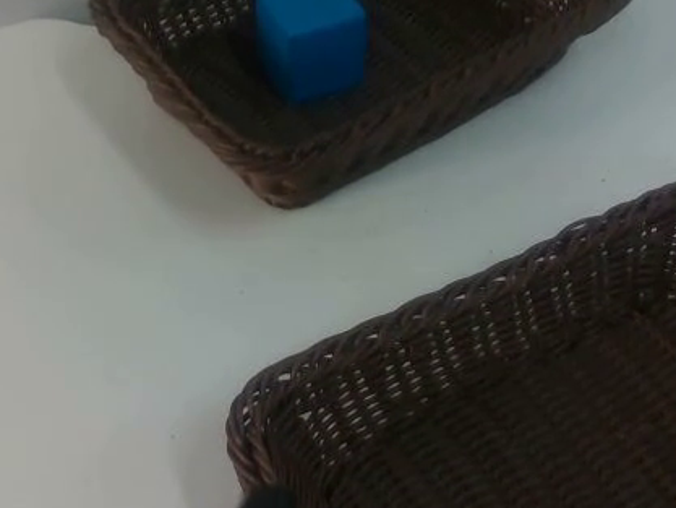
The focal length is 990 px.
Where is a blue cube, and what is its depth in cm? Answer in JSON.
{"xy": [313, 31], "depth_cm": 56.0}
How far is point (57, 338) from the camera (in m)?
0.512
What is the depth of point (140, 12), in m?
0.590
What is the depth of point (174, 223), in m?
0.562
